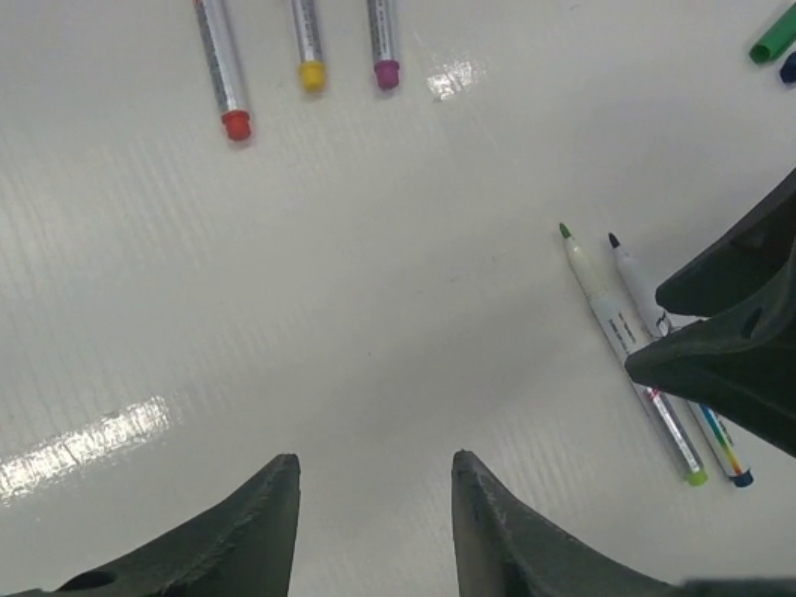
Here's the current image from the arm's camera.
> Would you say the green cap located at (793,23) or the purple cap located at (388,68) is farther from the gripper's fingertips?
the green cap
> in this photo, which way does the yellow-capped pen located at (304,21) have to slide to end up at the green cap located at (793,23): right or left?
right
